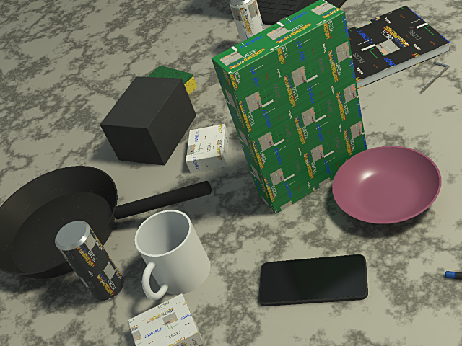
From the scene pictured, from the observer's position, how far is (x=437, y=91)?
1082mm

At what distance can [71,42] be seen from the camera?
1.577 meters

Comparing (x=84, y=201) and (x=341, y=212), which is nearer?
(x=341, y=212)

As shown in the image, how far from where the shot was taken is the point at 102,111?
4.324 ft

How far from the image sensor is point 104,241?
3.370 ft

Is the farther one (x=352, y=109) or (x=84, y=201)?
(x=84, y=201)

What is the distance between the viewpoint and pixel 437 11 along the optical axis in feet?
4.102

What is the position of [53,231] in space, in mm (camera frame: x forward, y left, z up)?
(1085, 308, -102)

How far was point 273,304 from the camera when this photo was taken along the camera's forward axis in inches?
33.76

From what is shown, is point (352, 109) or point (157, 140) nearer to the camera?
point (352, 109)

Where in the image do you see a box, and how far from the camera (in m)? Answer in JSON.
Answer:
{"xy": [166, 325], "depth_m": 0.851}

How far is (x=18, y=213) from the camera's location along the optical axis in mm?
1122

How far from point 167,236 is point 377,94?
1.521 feet

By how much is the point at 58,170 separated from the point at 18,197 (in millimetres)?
85

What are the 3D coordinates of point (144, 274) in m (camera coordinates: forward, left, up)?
(0.859, 0.120, -0.140)

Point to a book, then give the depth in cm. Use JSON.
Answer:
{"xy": [393, 45], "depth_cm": 118.0}

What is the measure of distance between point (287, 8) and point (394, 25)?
26.7 cm

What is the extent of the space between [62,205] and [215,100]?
0.358 metres

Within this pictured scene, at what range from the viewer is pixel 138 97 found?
3.770 feet
